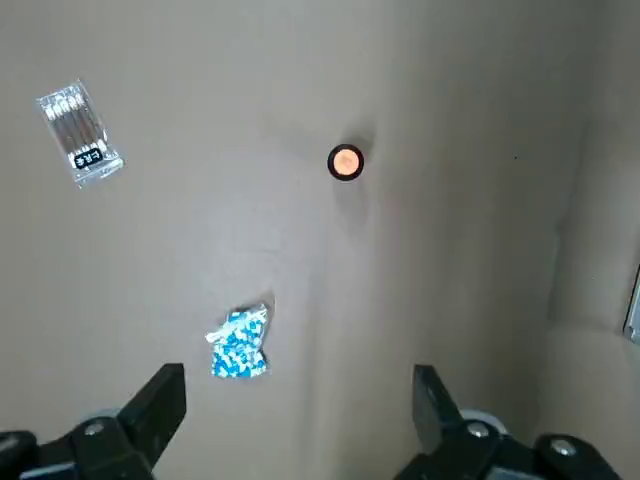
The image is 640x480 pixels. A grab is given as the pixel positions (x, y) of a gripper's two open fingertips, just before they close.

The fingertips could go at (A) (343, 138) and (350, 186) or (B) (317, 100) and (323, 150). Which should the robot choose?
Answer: A

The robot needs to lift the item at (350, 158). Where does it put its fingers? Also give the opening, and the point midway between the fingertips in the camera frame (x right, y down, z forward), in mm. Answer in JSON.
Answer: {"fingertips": [[329, 141], [361, 183]], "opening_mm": 65, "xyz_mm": [29, -102, 478]}

